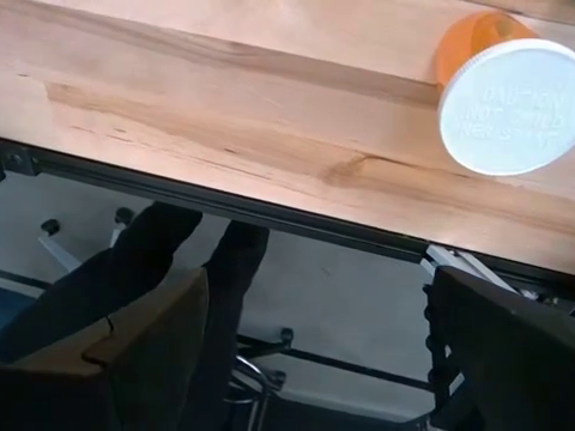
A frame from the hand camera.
Query: From the camera, how far is pixel [70, 214], in m? A rough figure will do. Format: JSON
Result: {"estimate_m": 1.43}
Query: Range to pixel [433, 31], in m? A rough figure will do. Format: JSON
Result: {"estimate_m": 0.17}
Query: Depth of pixel [272, 85] from the viewer, in m? A rough figure will do. Format: JSON
Result: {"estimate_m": 0.20}
